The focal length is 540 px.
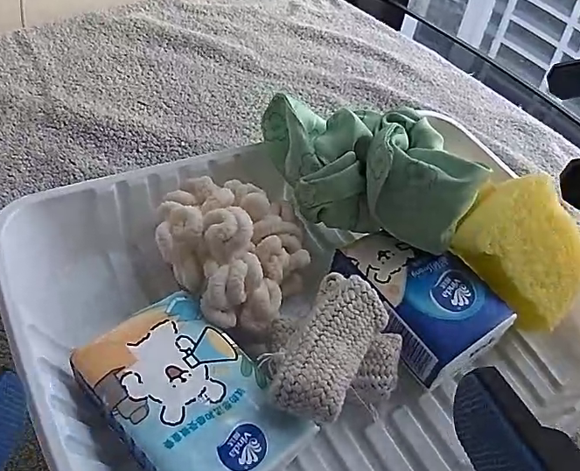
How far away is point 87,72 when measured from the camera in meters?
0.35

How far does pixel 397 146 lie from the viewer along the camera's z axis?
22.8 centimetres

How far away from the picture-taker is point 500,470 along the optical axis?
0.09m

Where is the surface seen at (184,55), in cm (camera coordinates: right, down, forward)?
(-7.8, -13.4, 38.2)

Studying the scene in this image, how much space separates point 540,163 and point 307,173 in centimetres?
23.2

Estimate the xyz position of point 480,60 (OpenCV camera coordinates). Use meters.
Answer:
(0.199, -0.176, 0.510)

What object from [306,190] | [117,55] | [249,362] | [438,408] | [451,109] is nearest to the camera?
[249,362]

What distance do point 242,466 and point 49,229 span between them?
0.432ft

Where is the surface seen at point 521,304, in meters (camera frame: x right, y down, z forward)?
(0.110, 0.033, 0.239)

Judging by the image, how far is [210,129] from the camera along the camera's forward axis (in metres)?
0.32

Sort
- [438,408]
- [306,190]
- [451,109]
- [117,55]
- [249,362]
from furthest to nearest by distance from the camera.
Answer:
[451,109], [117,55], [306,190], [438,408], [249,362]

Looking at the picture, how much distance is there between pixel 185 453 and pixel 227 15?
390 millimetres

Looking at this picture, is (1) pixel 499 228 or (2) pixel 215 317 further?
(1) pixel 499 228

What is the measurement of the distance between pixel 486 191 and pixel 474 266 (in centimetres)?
4.6

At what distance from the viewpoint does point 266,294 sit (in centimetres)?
20.9

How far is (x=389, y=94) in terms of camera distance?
390 millimetres

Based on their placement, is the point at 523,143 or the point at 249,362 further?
the point at 523,143

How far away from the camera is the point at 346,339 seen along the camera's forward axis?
18.5 cm

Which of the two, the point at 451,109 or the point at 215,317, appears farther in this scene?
the point at 451,109

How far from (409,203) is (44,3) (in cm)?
42.2

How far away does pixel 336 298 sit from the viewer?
193 millimetres

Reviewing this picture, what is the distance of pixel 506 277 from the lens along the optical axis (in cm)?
23.6

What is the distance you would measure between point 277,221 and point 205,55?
0.693 feet
